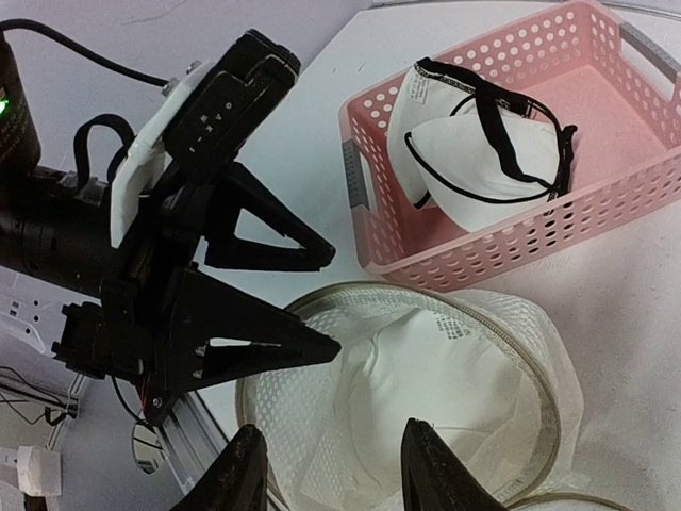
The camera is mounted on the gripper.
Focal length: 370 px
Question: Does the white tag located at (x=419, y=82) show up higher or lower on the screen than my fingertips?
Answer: Higher

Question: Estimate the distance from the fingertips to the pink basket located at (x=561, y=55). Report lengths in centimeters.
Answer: 40.6 cm

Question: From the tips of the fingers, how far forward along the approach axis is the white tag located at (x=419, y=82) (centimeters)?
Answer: 29.0 cm

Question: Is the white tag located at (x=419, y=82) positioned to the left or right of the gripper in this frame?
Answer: Right

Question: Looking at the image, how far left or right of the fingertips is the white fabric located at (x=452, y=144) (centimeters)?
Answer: Right by 10.3 cm

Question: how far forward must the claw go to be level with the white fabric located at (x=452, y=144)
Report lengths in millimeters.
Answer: 245 mm

